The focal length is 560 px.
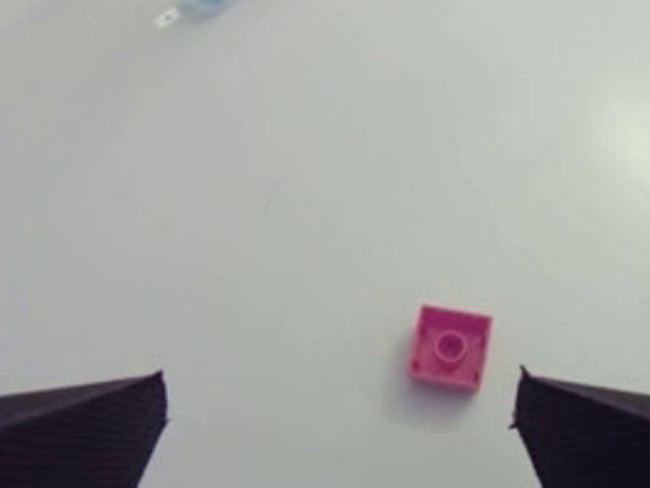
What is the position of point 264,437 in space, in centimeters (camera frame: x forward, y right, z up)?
(25.4, -2.9, -9.2)

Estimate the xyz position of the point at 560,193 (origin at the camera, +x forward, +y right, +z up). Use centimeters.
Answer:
(26.5, 11.9, 2.6)

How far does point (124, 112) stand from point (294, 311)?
191mm

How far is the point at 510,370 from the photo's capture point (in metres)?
0.239

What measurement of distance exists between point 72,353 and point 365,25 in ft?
0.879

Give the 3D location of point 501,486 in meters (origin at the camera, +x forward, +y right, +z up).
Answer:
(0.221, 0.077, -0.107)

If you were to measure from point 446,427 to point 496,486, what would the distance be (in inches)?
1.40

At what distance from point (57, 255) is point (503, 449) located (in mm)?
278

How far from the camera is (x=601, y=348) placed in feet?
0.762

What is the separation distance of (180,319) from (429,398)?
0.441 feet

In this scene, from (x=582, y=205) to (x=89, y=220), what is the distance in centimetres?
28.5

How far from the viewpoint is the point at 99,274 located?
1.019ft

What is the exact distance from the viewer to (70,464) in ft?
0.233

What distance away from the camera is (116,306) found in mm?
300

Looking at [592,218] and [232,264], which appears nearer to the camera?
[592,218]

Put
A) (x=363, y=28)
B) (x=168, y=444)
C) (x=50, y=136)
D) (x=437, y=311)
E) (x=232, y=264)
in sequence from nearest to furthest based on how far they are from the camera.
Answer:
1. (x=437, y=311)
2. (x=168, y=444)
3. (x=232, y=264)
4. (x=363, y=28)
5. (x=50, y=136)

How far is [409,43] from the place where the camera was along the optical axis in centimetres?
32.3

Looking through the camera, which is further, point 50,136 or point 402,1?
point 50,136

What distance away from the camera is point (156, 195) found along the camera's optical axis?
322mm

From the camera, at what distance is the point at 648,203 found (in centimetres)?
25.2

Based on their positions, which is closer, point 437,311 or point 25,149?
point 437,311

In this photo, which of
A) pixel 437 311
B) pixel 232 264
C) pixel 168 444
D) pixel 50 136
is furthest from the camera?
pixel 50 136

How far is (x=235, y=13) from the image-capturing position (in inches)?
14.47
